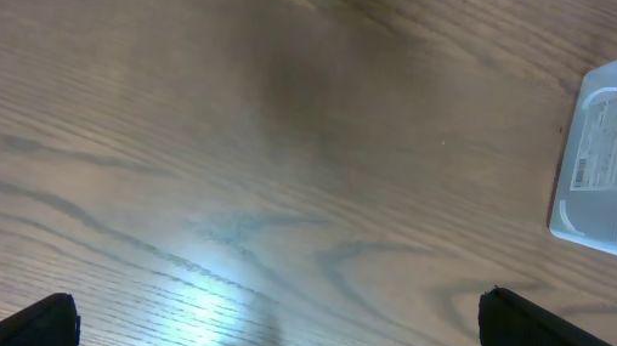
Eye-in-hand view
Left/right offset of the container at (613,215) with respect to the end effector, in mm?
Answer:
right by 236
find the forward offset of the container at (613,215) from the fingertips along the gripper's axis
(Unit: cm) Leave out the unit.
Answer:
17.1
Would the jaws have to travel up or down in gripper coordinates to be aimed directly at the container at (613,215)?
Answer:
down
